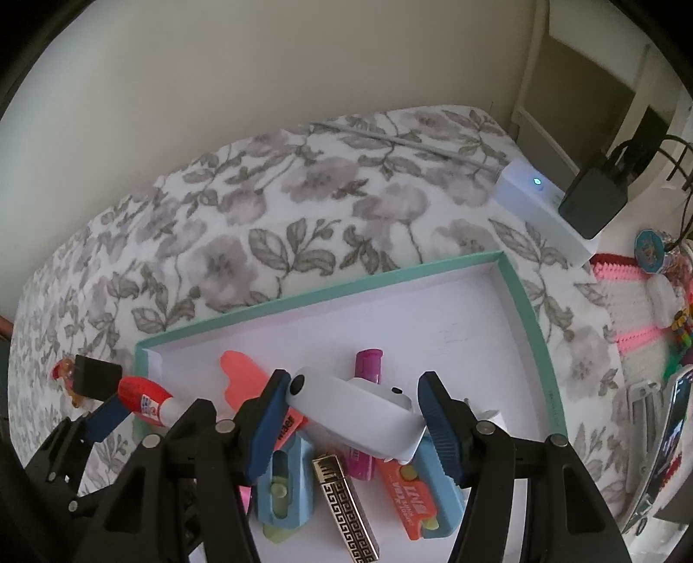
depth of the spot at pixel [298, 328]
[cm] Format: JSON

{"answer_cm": 18.1}

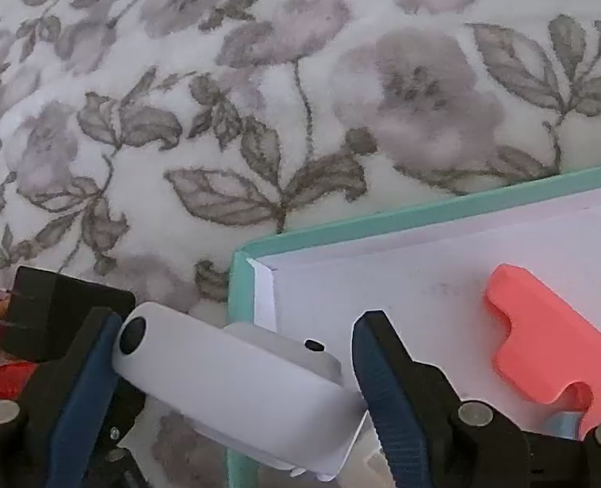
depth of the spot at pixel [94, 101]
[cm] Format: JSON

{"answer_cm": 25.6}

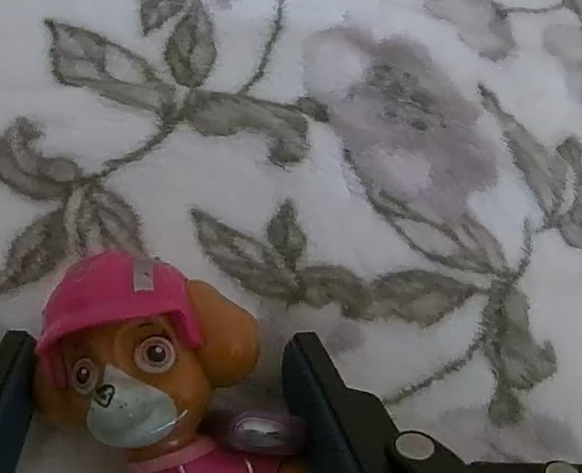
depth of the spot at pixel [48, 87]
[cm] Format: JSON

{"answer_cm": 13.8}

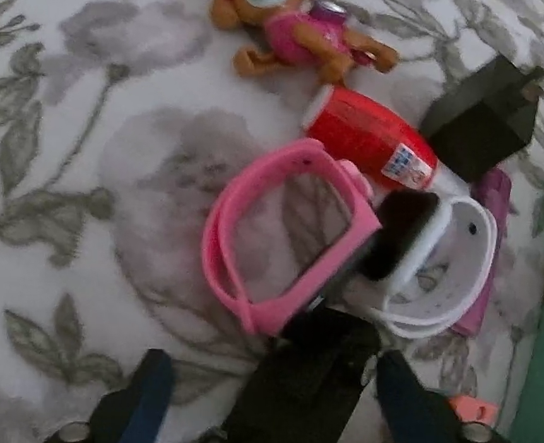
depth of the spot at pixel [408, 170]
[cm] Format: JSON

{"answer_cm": 13.8}

